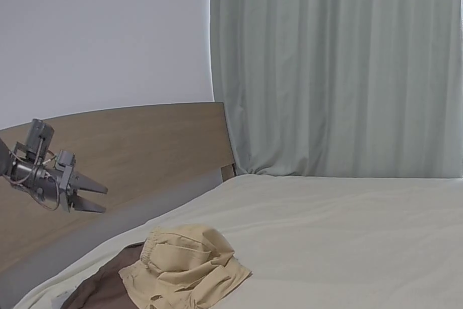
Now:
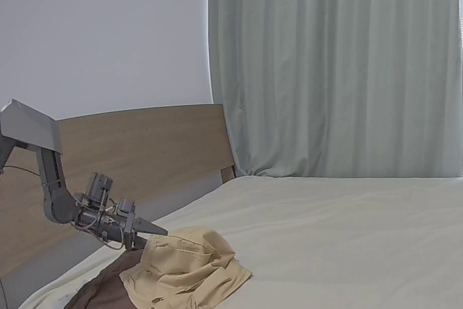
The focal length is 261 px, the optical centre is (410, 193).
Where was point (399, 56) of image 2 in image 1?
[400, 56]
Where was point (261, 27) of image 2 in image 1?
[263, 26]
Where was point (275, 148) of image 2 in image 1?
[276, 147]
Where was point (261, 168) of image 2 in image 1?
[262, 166]
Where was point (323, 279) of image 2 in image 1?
[322, 278]
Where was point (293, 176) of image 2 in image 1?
[294, 175]
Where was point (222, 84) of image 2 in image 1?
[223, 83]
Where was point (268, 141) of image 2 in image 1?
[268, 140]
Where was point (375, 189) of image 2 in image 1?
[375, 189]
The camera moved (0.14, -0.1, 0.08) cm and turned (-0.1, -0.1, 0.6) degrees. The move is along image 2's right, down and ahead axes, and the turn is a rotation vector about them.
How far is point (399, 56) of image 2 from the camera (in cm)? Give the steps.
Same point in image 1: (400, 56)
Lens distortion: too large to triangulate
Depth by eye ≈ 128.9 cm
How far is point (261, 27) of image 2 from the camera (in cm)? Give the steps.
Same point in image 1: (263, 26)
Lens distortion: too large to triangulate
Depth by eye ≈ 123.5 cm
